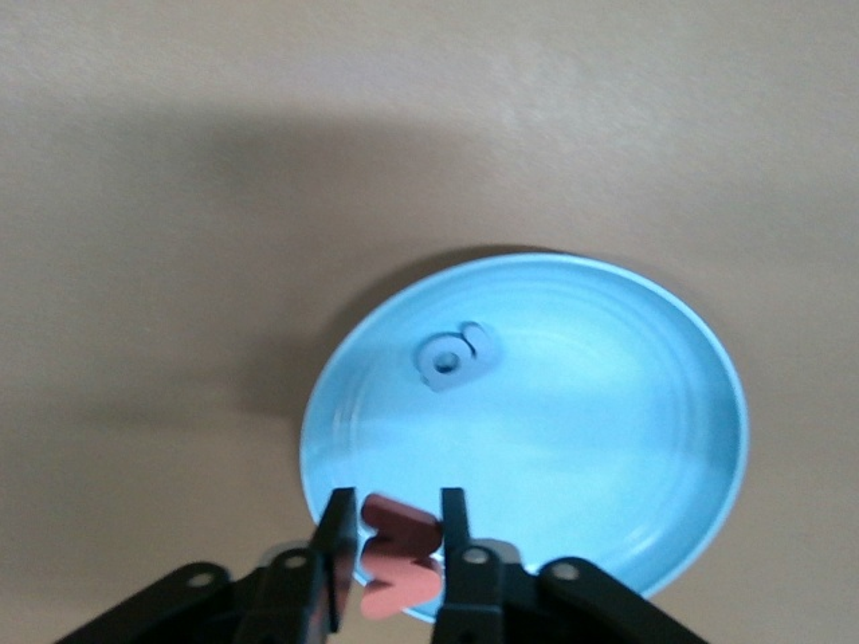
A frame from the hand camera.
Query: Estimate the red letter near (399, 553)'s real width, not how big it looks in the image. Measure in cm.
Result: Close to 2.0 centimetres.
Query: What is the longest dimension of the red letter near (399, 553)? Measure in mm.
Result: It's about 32 millimetres long.
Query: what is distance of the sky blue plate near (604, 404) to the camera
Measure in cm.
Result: It's roughly 24.0 centimetres from the lens.
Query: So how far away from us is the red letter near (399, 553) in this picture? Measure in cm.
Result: It's about 14.5 centimetres away.
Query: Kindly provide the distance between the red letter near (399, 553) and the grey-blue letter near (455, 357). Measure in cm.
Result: The distance is about 9.8 centimetres.
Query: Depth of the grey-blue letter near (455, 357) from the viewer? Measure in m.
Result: 0.228 metres from the camera.
